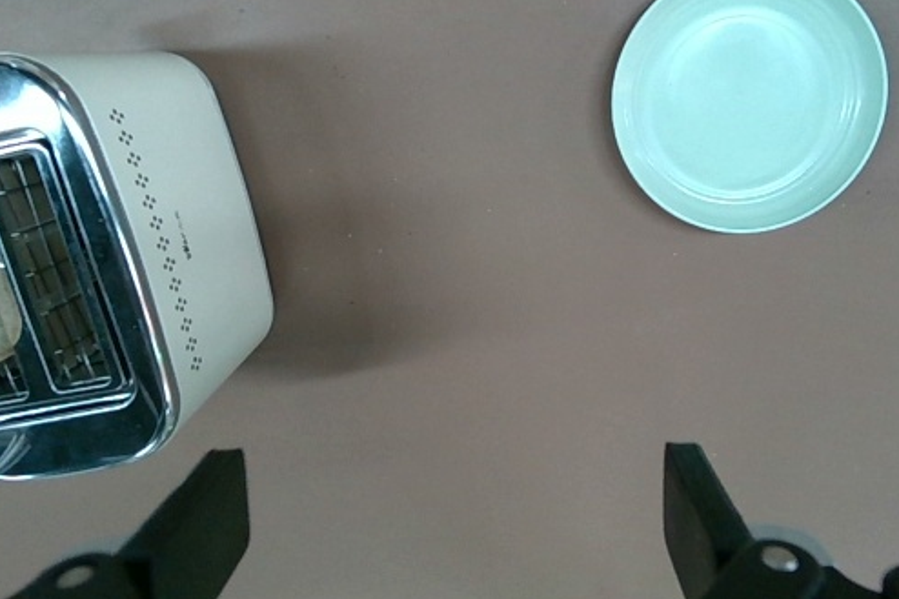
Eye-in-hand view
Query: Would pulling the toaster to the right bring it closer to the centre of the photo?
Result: yes
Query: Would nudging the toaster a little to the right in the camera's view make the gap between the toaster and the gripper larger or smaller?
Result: smaller
